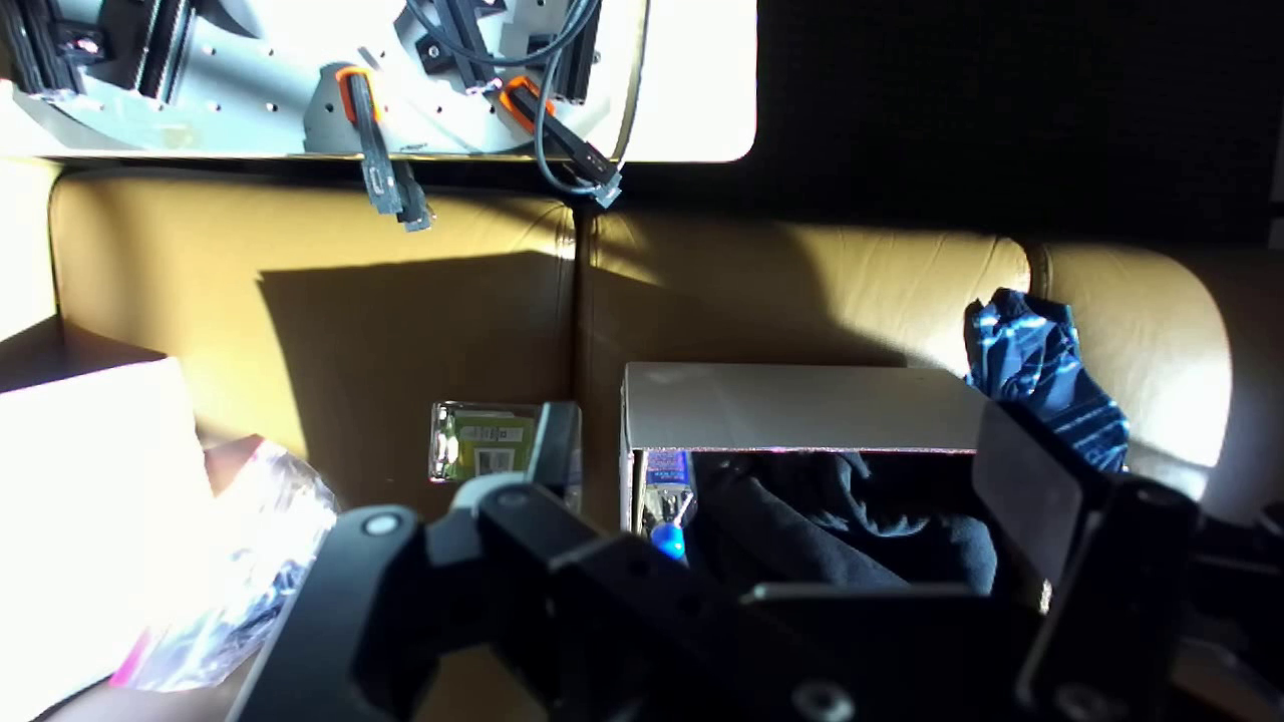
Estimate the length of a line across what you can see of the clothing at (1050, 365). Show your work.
True span ≈ 23.8 cm
Opposite edges: (967, 310), (1124, 415)
Span in the image = √((1124 − 967)² + (415 − 310)²) = 189 px
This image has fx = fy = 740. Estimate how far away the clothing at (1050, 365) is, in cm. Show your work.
Distance from the camera = focal length × true span ÷ span in the image = 740 × 23.8 ÷ 189 = 93.2 cm
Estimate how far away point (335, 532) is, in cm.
10.7
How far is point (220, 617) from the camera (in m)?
0.796
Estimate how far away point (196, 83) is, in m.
0.541
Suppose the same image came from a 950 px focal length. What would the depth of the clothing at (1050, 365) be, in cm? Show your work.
Distance from the camera = focal length × true span ÷ span in the image = 950 × 23.8 ÷ 189 = 119.6 cm
